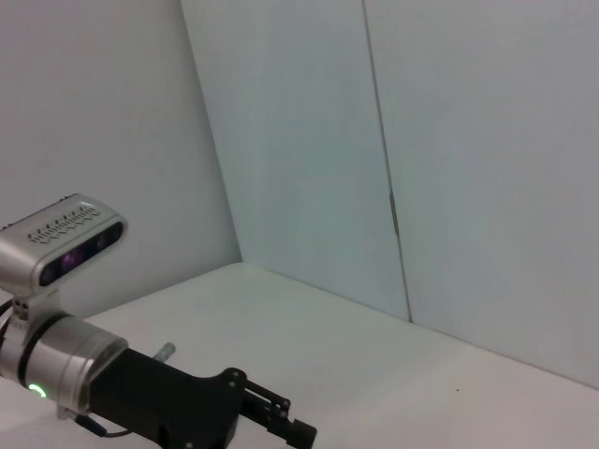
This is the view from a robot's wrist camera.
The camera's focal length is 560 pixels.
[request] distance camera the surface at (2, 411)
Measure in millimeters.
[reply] ~607 millimeters.
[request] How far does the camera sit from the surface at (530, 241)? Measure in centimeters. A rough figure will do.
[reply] ~49 centimeters.
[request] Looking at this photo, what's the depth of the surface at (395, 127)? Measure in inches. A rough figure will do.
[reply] ~23 inches.
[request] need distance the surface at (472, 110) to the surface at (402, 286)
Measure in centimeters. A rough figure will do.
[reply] ~23 centimeters.
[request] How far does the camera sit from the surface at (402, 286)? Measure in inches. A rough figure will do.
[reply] ~25 inches.
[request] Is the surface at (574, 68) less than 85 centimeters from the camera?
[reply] Yes.
